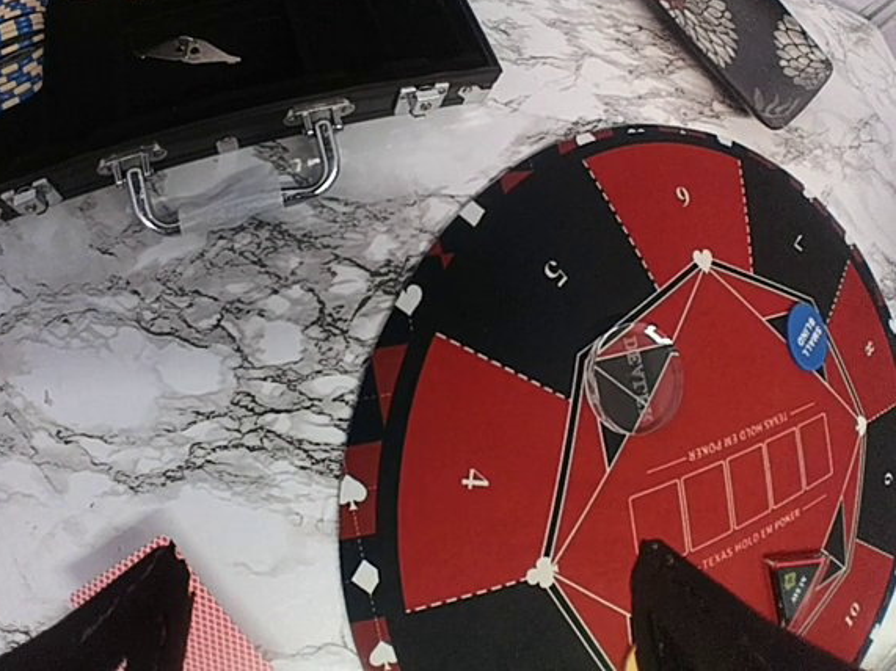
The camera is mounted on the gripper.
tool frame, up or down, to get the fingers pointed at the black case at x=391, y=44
up
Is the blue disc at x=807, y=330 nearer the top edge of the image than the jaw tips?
yes
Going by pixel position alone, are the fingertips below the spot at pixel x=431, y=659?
no
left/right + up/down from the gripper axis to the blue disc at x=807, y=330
right: 28 cm, then down: 5 cm
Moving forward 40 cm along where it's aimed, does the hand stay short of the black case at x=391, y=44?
no
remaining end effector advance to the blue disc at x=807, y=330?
20 cm
